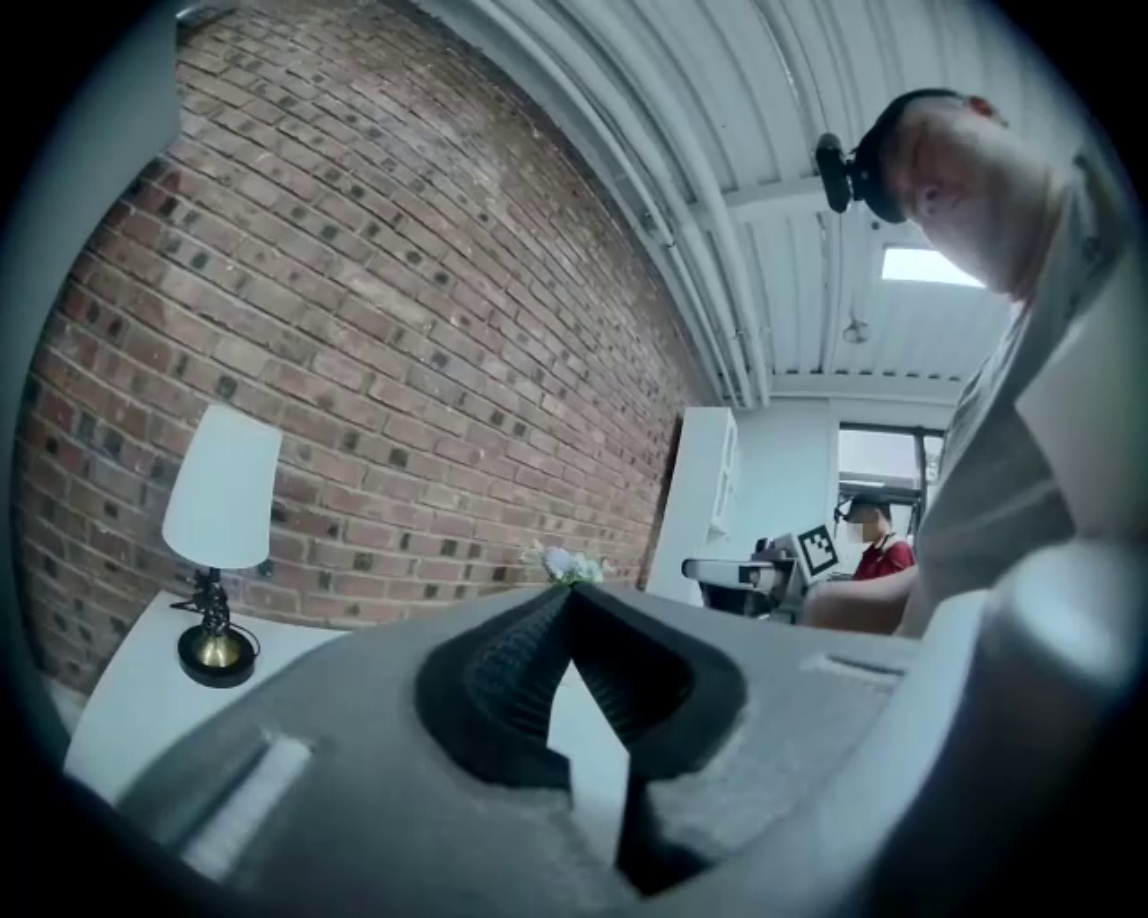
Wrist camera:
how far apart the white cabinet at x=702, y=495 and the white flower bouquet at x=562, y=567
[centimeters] 100.7 cm
